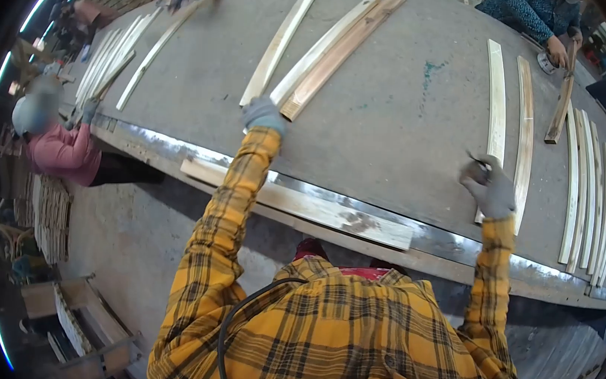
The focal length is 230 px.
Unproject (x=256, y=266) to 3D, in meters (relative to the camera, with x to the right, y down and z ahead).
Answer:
(-0.295, 0.479, 1.369)

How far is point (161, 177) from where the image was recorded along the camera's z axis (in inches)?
61.61

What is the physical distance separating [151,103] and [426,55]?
3.068 feet

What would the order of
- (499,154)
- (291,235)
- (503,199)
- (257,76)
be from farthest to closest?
(291,235) → (257,76) → (499,154) → (503,199)

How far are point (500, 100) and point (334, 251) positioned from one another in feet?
3.696

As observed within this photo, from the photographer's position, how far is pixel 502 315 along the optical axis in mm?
241

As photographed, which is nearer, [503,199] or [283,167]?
[503,199]

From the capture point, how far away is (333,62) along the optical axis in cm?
52.6

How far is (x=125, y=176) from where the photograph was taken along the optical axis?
1.646 metres

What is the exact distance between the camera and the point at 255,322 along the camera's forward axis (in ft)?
0.594

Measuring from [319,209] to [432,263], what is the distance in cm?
28.5

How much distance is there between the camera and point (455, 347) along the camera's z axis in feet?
0.556

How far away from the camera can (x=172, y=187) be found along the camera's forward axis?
1524 millimetres

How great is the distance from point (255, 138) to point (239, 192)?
3.93 inches

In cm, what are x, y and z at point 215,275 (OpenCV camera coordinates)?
(-11.4, 11.0, 26.7)

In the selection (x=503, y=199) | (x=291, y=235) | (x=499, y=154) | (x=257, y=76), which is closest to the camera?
(x=503, y=199)

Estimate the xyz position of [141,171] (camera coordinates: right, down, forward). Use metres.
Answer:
(-1.361, -0.155, 1.572)

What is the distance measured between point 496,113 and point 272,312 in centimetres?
66.0

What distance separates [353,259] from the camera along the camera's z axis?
1.261m

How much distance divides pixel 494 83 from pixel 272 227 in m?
1.265

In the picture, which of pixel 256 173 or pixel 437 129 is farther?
pixel 437 129

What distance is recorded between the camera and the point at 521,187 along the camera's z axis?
380mm

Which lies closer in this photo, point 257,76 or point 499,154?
point 499,154
